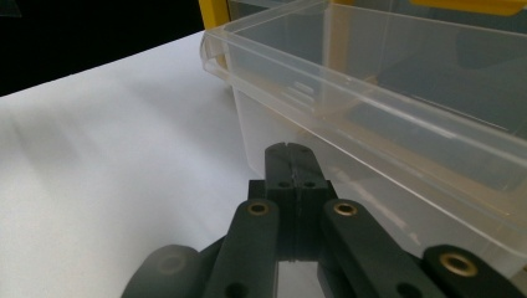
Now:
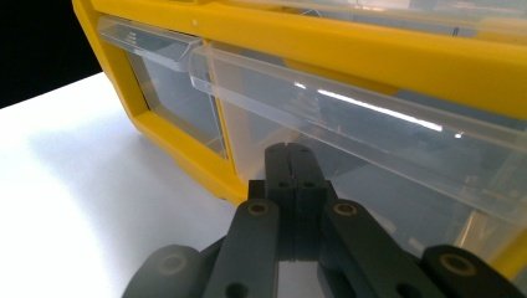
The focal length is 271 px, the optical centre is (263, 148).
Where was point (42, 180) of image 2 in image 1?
[152, 117]
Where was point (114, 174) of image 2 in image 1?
[211, 115]
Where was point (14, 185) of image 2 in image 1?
[131, 119]
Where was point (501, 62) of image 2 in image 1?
out of view
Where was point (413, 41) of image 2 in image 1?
out of view
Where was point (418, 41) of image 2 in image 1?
out of view
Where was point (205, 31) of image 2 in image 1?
out of view
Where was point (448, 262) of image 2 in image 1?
on the gripper
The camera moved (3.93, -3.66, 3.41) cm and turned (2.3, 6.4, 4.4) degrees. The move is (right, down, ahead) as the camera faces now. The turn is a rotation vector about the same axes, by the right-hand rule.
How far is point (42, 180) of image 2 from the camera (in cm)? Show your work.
Same point in image 1: (152, 117)
Lens distortion: small
Corrected for the turn = (152, 117) rotated by (-2.3, -6.4, -4.4) degrees = (113, 137)
Shift in x = 113 − 42 = 71 px
Pixels from centre = 113 − 263 = -150 px
Depth = (focal length × move right − pixels from centre × move ahead) ÷ shift = (271 × 3.93 − (-150) × 3.41) ÷ 71 = (1065.03 − (-511.5)) ÷ 71 = 1576.53 ÷ 71 = 22.2 cm
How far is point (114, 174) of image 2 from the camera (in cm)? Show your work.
Same point in image 1: (211, 115)
Lens distortion: small
Corrected for the turn = (211, 115) rotated by (-2.3, -6.4, -4.4) degrees = (177, 131)
Shift in x = 177 − 114 = 63 px
Pixels from centre = 177 − 263 = -86 px
Depth = (focal length × move right − pixels from centre × move ahead) ÷ shift = (271 × 3.93 − (-86) × 3.41) ÷ 63 = (1065.03 − (-293.26)) ÷ 63 = 1358.29 ÷ 63 = 21.6 cm
